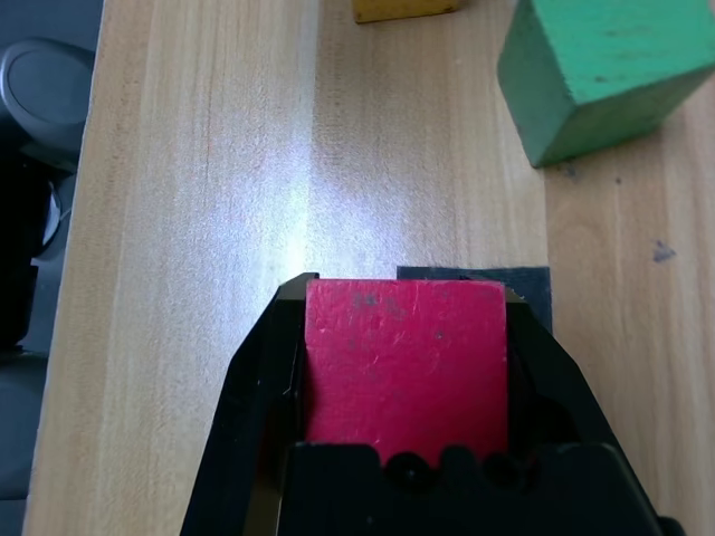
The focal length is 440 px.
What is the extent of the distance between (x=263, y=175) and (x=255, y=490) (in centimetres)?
11.8

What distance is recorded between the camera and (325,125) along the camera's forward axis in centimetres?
16.2

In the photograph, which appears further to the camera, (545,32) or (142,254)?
(142,254)

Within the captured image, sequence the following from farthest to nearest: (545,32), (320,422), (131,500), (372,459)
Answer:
(131,500) → (545,32) → (320,422) → (372,459)

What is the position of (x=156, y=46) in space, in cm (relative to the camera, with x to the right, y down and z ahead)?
(-7.9, -9.0, 17.8)

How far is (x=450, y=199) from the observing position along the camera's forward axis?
150 millimetres

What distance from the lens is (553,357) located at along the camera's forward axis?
0.087 m

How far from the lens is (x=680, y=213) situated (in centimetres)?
14.0

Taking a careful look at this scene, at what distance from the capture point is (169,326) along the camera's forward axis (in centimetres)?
15.3

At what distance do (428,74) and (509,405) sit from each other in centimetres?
12.2

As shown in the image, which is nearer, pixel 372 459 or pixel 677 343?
pixel 372 459

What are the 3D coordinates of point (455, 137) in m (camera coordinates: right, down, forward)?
(0.036, -0.045, 0.155)

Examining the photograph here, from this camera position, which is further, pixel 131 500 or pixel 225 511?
pixel 131 500

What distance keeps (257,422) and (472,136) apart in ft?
0.400

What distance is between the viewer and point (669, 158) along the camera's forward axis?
14.4cm

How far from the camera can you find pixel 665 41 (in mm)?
113

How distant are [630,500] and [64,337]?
172 mm

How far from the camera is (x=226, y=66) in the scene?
17.2 centimetres

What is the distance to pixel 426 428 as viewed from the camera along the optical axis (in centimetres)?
8.5

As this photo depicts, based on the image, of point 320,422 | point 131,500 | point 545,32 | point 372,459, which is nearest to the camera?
point 372,459

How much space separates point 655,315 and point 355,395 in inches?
4.10

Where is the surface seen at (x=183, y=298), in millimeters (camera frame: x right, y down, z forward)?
(-59, 11, 155)

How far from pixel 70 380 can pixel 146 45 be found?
13.3 cm
